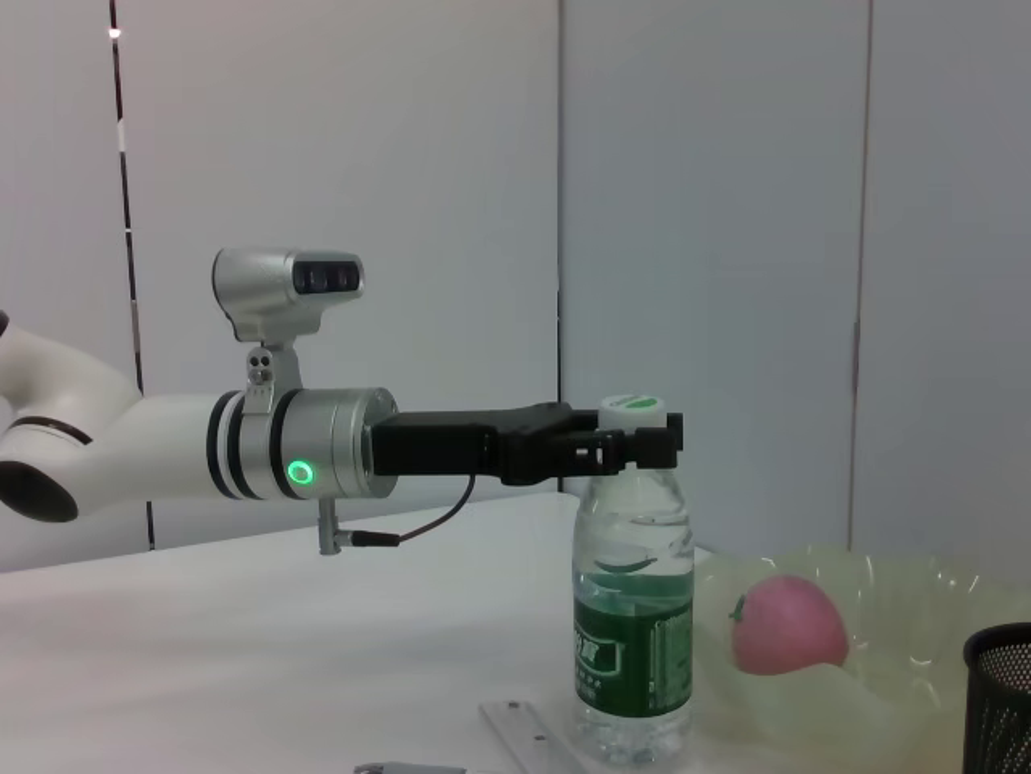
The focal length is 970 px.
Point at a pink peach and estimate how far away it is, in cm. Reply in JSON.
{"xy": [791, 626], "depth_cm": 55.2}
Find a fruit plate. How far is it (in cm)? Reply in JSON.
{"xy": [901, 679], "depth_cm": 58.3}
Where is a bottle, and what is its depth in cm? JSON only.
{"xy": [632, 644], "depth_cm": 46.9}
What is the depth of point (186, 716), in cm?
54.8
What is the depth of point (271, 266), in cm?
50.0
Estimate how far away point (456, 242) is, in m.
0.956
